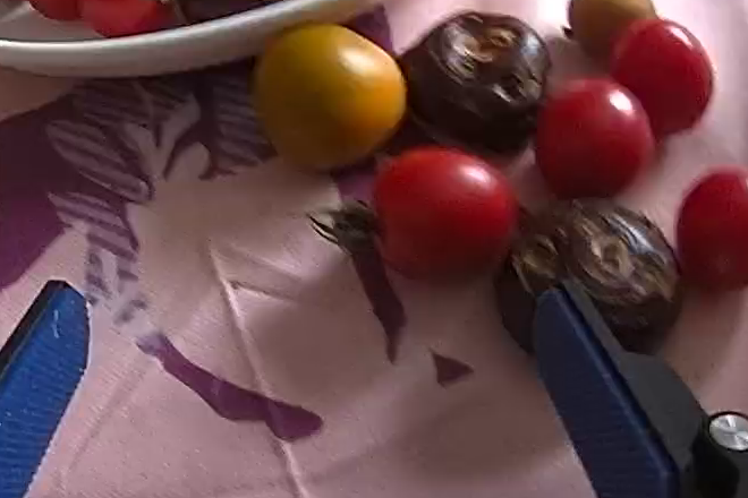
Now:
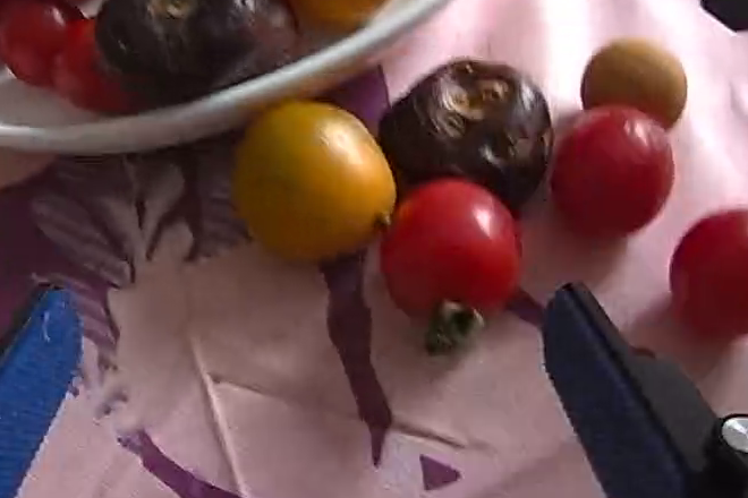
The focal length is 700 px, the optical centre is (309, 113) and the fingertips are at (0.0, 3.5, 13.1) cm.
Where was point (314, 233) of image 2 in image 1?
[330, 142]
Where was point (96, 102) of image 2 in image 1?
[119, 28]
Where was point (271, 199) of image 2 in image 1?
[289, 110]
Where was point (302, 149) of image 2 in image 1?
[320, 63]
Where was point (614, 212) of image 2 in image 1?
[613, 153]
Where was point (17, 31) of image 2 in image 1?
out of view
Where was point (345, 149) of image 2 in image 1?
[363, 64]
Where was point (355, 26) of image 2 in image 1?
out of view
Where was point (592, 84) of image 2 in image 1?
[585, 29]
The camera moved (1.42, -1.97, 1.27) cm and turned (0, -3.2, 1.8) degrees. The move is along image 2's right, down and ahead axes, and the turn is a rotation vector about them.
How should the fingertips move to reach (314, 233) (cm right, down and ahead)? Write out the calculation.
Same point in image 1: (330, 142)
Lens distortion: small
Corrected for the turn = (330, 142) rotated by (0, 3.2, -1.8) degrees = (370, 141)
Parallax in y = 141 - 233 = -92 px
Pixels from centre = 141 - 113 = 28 px
Depth = (focal length · move down - pixels from centre · move ahead) / parallax = (700 · (-1.97) - 28 · 1.27) / (-92) = (-1379 - 35.56) / (-92) = -1414.56 / (-92) = 15.4 cm
Right of the camera = (x - centre x) · depth / focal length = (314 - 309) · 15.4 / 700 = 0.1 cm
Down from the camera = (y - centre y) · depth / focal length = (233 - 113) · 15.4 / 700 = 2.6 cm
Offset = (right, down, depth) - fingertips = (0.1, 2.6, 15.4) - (0.0, 3.5, 13.1) = (0.1, -0.9, 2.3) cm
Between the fingers? no
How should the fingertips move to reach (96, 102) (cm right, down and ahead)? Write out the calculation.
Same point in image 1: (119, 28)
Lens distortion: small
Corrected for the turn = (119, 28) rotated by (0, 3.2, -1.8) degrees = (158, 34)
Parallax in y = 34 - 102 = -68 px
Pixels from centre = 34 - 113 = -79 px
Depth = (focal length · move down - pixels from centre · move ahead) / parallax = (700 · (-1.97) - (-79) · 1.27) / (-68) = (-1379 - (-100.33)) / (-68) = -1278.67 / (-68) = 18.8 cm
Right of the camera ≈ -5.9 cm
Down from the camera ≈ -0.3 cm
Offset = (right, down, depth) - fingertips = (-5.9, -0.3, 18.8) - (0.0, 3.5, 13.1) = (-5.9, -3.8, 5.7) cm
Between the fingers? no
